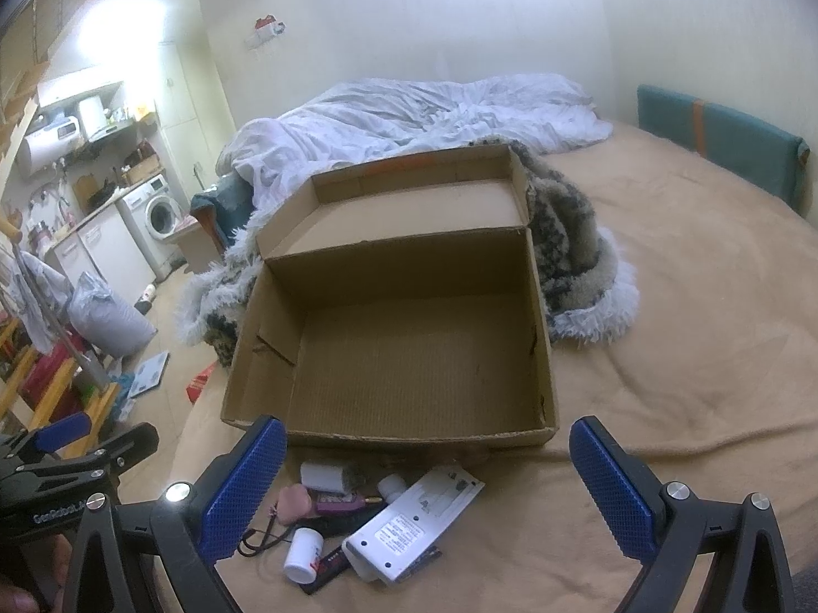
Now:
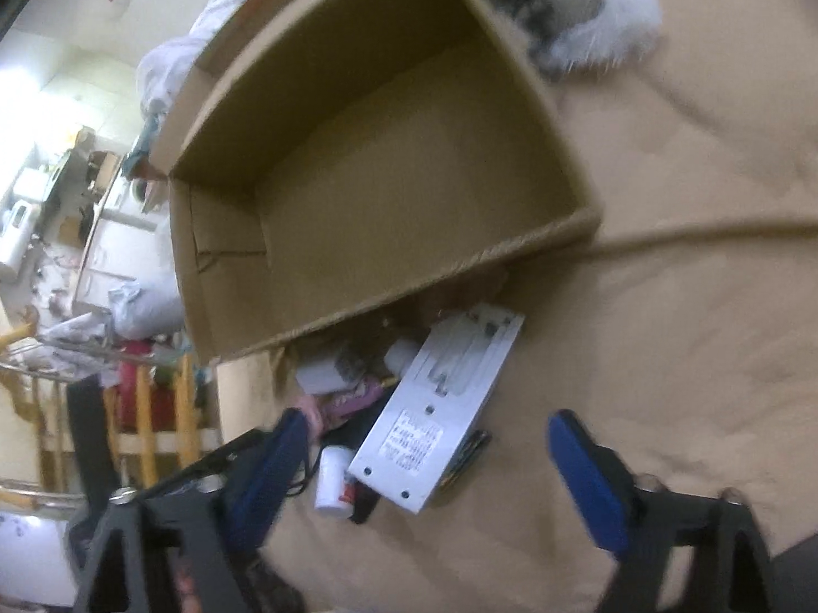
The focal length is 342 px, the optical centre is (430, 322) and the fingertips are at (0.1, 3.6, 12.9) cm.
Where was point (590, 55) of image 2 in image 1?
[579, 330]
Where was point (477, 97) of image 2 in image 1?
[500, 337]
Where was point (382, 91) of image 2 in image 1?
[438, 302]
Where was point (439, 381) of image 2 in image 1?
[424, 504]
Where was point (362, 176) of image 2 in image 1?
[401, 355]
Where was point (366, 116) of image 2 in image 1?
[420, 314]
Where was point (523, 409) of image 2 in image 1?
[470, 539]
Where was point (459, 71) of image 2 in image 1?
[495, 312]
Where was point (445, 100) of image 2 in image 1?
[479, 330]
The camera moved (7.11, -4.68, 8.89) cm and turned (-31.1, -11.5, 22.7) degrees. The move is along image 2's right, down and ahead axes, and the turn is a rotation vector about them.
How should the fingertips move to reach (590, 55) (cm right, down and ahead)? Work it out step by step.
Match in image 1: (579, 330)
Lens distortion: too large to triangulate
Depth ≈ 16.6 cm
Right of the camera ≈ 11.4 cm
Down from the camera ≈ -19.0 cm
Offset = (right, down, depth) − fingertips = (11.4, -19.0, 16.6) − (0.1, 3.6, 12.9) = (11.3, -22.6, 3.7) cm
Between the fingers? no
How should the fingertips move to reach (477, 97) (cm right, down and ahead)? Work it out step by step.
Match in image 1: (500, 337)
Lens distortion: too large to triangulate
Depth ≈ 19.8 cm
Right of the camera ≈ 3.3 cm
Down from the camera ≈ -15.6 cm
Offset = (right, down, depth) − fingertips = (3.3, -15.6, 19.8) − (0.1, 3.6, 12.9) = (3.2, -19.2, 6.9) cm
Between the fingers? no
